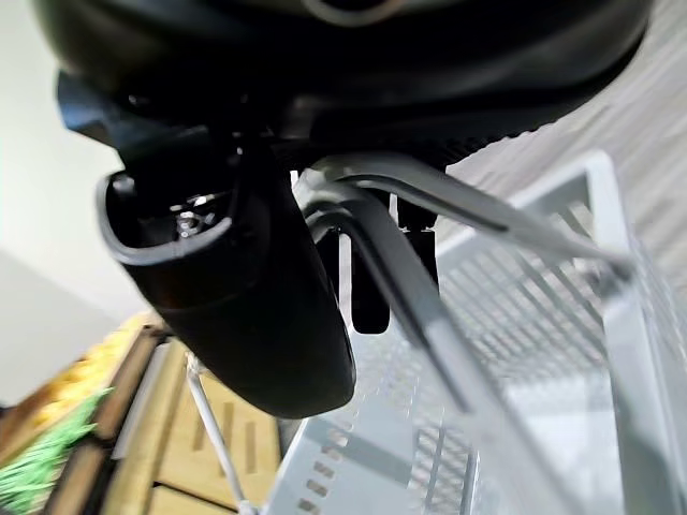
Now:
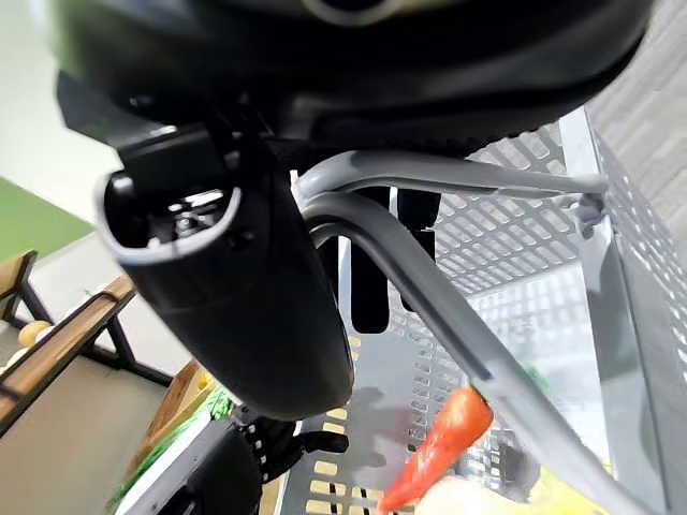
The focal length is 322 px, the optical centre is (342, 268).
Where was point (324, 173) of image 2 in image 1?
moved
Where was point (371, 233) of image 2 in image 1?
moved
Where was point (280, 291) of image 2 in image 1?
on the gripper
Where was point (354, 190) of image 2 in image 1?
on the gripper
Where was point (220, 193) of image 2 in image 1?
moved
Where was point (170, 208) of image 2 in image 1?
on the gripper
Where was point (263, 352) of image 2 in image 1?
on the gripper
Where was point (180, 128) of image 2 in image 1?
on the gripper
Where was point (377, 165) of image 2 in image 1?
on the gripper
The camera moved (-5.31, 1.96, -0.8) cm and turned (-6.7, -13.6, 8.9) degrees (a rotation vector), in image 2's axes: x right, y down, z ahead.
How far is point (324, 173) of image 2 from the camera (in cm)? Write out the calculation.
In image 1: it moved, so can't triangulate
Depth ≈ 7.5 cm
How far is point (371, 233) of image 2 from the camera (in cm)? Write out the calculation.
In image 1: it moved, so can't triangulate
Depth ≈ 7.7 cm
